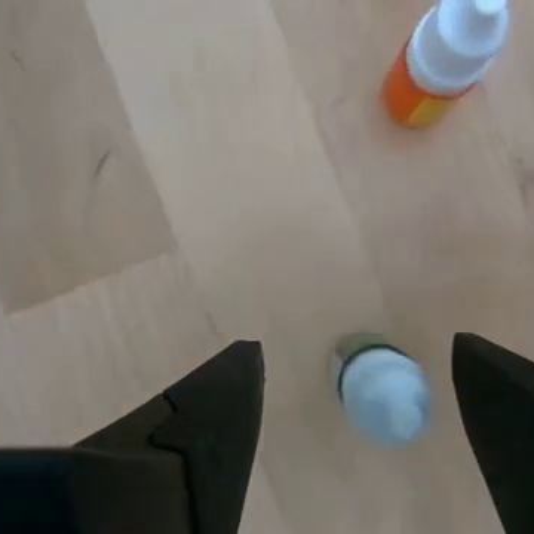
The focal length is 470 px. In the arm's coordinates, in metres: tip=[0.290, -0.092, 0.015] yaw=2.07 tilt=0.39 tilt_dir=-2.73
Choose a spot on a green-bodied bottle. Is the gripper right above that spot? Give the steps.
Green-bodied bottle: at (384, 393)
Spot straight below the gripper: (362, 349)
Gap right in the picture ≈ 0.003 m
Gap up in the picture ≈ -0.007 m
Picture right, in the arm's axes = (cos(yaw), sin(yaw)) = (cos(2.07), sin(2.07)) = (-0.479, 0.878)
Picture up, in the arm's axes = (-sin(yaw), cos(yaw)) = (-0.878, -0.479)
Move = gap right * picture right + gap up * picture up = 0.003 * (-0.479, 0.878) + (-0.007) * (-0.878, -0.479) = (0.005, 0.006) m
Goal = tip + move = (0.290, -0.092) + (0.005, 0.006) = (0.295, -0.086) m
Distance to move = sqrt(0.005^2 + 0.006^2) = 0.008 m
Lined up (within 0.02 m)? 0.008 < 0.02, so yes
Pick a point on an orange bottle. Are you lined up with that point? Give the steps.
Orange bottle: at (439, 60)
Spot straight below the gripper: (362, 349)
Gap right in the picture ≈ 0.014 m
Gap up in the picture ≈ 0.062 m
Picture right, in the arm's axes = (cos(yaw), sin(yaw)) = (cos(2.07), sin(2.07)) = (-0.479, 0.878)
Picture up, in the arm's axes = (-sin(yaw), cos(yaw)) = (-0.878, -0.479)
Move = gap right * picture right + gap up * picture up = 0.014 * (-0.479, 0.878) + 0.062 * (-0.878, -0.479) = (-0.061, -0.017) m
Goal = tip + move = (0.290, -0.092) + (-0.061, -0.017) = (0.229, -0.109) m
Distance to move = sqrt((-0.061)^2 + (-0.017)^2) = 0.063 m
Lined up (within 0.02 m)? 0.063 >= 0.02, so no
